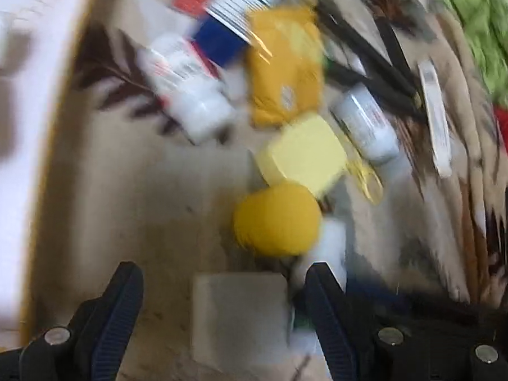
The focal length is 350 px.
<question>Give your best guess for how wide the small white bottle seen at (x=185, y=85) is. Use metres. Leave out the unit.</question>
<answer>0.031</answer>
